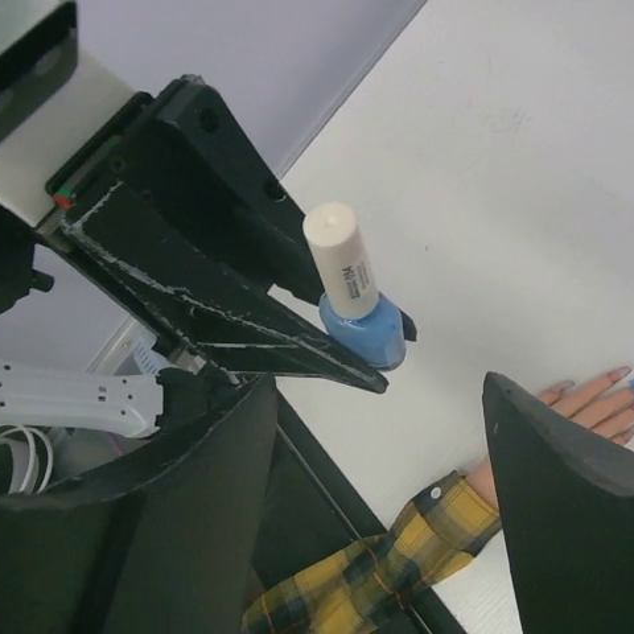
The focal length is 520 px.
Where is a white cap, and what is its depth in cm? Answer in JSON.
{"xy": [332, 231], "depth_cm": 13.9}
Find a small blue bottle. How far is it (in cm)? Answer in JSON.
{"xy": [361, 317], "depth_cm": 17.7}
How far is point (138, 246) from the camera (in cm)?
16.3
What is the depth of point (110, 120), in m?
0.170
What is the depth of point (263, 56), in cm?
75.5
